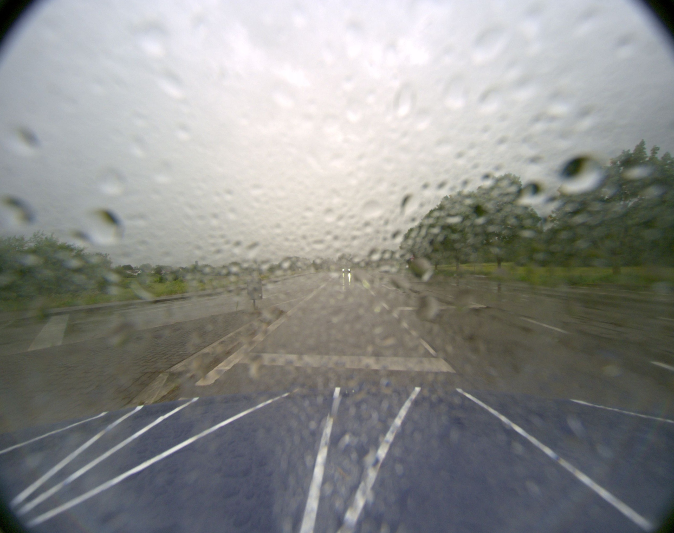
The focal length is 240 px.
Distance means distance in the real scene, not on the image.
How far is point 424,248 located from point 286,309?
46828 mm

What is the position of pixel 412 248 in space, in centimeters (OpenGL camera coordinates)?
(1674, 457, -5321)

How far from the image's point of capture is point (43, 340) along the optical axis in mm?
6698

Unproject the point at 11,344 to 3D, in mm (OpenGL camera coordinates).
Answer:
(-8729, -2017, -6314)

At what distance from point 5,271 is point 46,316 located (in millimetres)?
11974

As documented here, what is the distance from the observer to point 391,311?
833 cm

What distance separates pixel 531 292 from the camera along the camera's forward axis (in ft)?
59.3

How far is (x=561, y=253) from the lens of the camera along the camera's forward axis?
5174cm

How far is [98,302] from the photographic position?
45.4ft

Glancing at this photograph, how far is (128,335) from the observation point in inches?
270

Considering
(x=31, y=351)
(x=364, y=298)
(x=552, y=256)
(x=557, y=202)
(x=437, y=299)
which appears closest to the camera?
(x=31, y=351)

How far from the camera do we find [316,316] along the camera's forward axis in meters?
8.11

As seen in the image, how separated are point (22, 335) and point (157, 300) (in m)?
8.80

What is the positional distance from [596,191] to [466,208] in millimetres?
11032

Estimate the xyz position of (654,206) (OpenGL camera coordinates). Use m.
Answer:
(20.62, 4.10, -15.46)

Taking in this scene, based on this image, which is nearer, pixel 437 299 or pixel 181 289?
pixel 437 299

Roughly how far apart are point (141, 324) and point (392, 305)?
9095 mm

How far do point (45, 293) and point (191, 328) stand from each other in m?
20.0

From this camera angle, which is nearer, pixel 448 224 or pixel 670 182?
pixel 670 182

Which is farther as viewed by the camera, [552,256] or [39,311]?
[552,256]

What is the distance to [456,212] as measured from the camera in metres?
33.6

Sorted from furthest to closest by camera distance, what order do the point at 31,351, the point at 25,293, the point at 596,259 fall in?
the point at 596,259
the point at 25,293
the point at 31,351

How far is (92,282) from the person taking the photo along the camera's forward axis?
64.0ft
